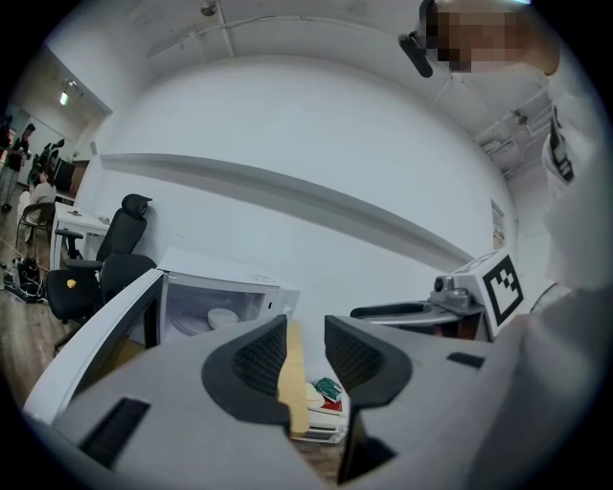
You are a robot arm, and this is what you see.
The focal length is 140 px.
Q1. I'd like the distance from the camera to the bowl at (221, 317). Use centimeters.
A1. 41.6 centimeters.

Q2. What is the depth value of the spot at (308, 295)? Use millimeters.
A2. 836 millimeters.

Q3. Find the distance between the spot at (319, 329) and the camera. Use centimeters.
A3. 82.3 centimeters.

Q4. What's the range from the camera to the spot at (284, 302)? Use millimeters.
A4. 480 millimeters.

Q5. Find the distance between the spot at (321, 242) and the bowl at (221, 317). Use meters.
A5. 0.633 meters.

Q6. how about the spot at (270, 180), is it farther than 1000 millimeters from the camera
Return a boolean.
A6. False

